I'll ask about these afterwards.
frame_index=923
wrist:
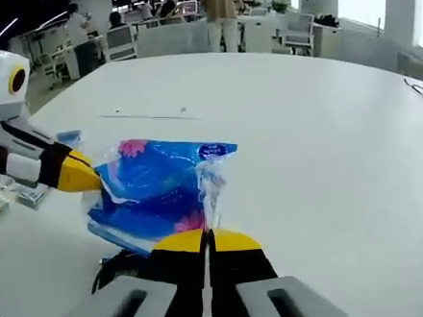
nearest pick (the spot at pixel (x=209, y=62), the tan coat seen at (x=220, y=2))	The spot at pixel (x=209, y=62).
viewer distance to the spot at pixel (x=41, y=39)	3.11 m.
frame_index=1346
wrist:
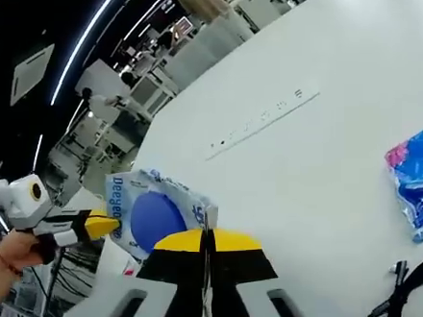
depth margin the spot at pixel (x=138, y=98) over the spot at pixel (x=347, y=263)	2.60 m.
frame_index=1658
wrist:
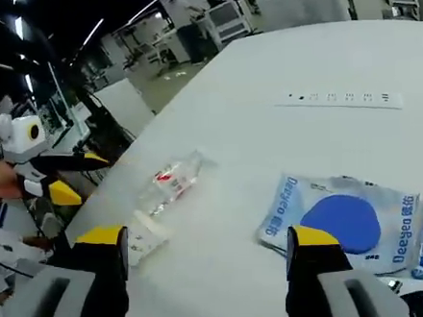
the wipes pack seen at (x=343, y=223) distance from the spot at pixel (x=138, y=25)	5.84 m.
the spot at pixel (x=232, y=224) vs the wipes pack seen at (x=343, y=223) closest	The wipes pack seen at (x=343, y=223).
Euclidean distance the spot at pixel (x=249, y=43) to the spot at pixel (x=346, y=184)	0.84 m.
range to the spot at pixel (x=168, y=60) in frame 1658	4.39 m.
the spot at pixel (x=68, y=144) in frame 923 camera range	0.40 m.
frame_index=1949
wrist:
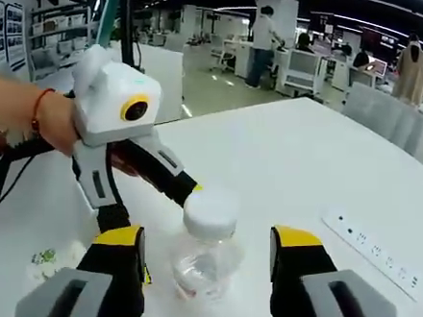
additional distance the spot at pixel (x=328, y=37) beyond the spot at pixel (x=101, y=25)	2.13 m.
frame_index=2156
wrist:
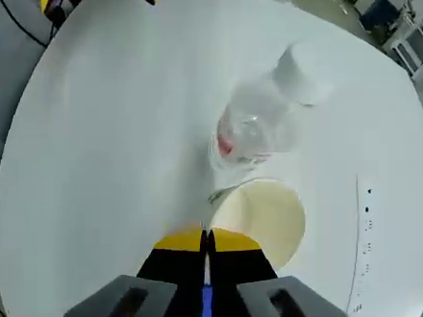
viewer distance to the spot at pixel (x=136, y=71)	0.26 m.
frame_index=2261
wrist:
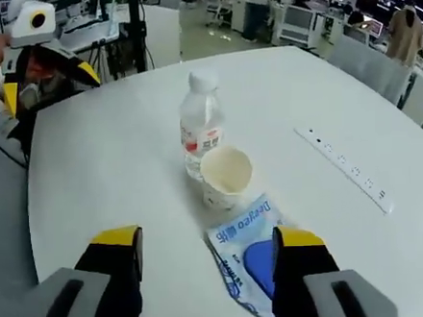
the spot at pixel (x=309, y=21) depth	2.04 m.
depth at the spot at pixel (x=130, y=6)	0.50 m.
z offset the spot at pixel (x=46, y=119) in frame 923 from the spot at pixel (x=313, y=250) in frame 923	0.34 m.
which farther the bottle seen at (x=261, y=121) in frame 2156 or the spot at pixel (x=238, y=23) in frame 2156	The spot at pixel (x=238, y=23) in frame 2156.
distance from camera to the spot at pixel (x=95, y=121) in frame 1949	0.14 m.
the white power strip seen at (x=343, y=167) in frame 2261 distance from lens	0.36 m.
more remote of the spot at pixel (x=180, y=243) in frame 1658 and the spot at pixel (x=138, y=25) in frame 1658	The spot at pixel (x=138, y=25) in frame 1658.
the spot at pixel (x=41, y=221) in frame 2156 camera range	0.18 m.
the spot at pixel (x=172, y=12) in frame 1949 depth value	4.31 m.
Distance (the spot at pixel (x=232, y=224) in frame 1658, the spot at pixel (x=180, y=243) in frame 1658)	0.10 m.
